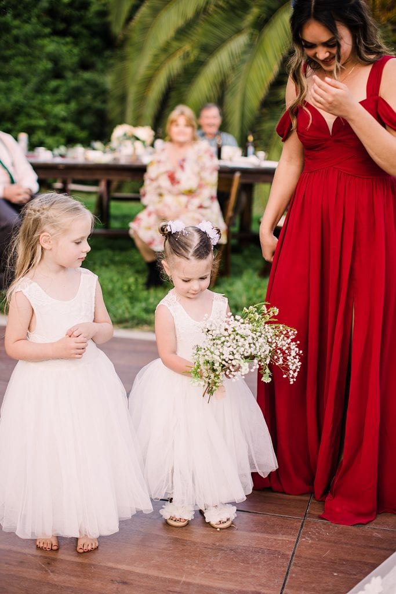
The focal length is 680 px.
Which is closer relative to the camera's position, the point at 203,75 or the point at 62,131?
the point at 203,75

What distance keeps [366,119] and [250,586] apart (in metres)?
1.61

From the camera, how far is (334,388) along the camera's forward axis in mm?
2668

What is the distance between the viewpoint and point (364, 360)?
8.57 feet

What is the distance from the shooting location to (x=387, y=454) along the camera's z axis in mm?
2680

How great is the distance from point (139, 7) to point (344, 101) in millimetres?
15833

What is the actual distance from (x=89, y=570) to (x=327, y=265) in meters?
1.42

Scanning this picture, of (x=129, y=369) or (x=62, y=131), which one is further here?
(x=62, y=131)

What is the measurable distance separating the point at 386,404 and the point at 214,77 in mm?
10406

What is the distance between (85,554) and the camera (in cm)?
236

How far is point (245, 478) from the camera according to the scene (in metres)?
2.62

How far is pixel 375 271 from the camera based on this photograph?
2.58m

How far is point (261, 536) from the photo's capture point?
8.19 feet

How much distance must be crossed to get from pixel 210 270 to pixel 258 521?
3.22 ft

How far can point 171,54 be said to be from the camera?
13148 millimetres

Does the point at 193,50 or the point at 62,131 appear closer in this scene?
the point at 193,50

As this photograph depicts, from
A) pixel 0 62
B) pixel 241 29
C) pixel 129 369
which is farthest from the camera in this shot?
pixel 0 62

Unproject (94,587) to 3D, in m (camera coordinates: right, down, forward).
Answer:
(-0.33, 0.93, 2.17)

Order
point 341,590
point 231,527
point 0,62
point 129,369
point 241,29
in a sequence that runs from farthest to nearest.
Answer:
point 0,62 → point 241,29 → point 129,369 → point 231,527 → point 341,590

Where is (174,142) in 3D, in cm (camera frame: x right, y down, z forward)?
(-23, -152, 666)

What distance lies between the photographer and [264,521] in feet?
8.58

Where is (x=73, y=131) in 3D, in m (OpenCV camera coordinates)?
(-3.48, -4.61, 18.98)

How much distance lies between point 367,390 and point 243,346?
622 mm
